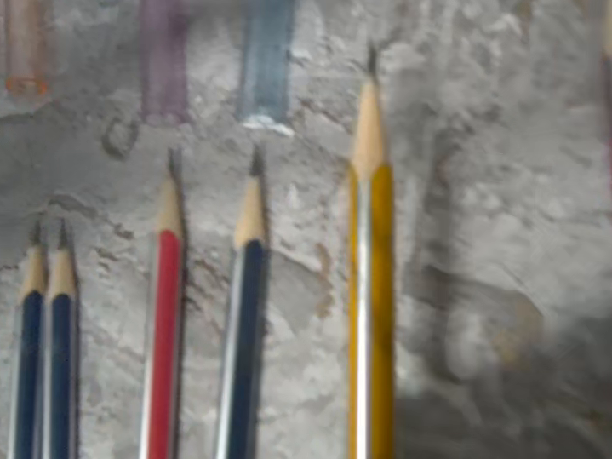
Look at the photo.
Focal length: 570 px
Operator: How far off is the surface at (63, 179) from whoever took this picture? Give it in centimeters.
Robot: 17 cm.
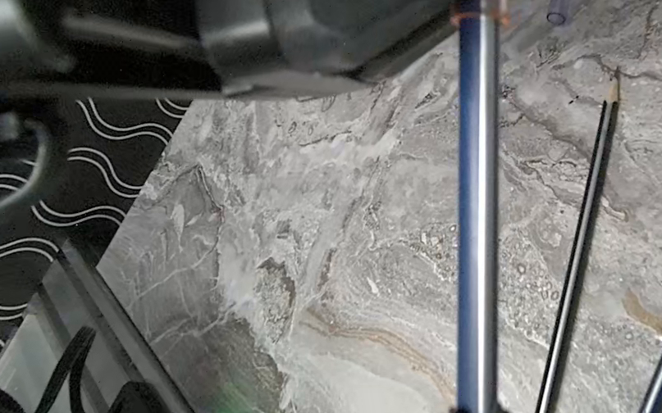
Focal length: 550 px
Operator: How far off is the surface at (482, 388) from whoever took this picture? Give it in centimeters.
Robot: 9 cm.
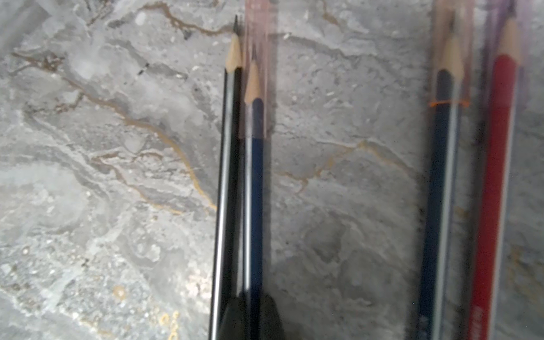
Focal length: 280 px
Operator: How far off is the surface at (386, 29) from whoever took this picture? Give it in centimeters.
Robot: 9 cm.
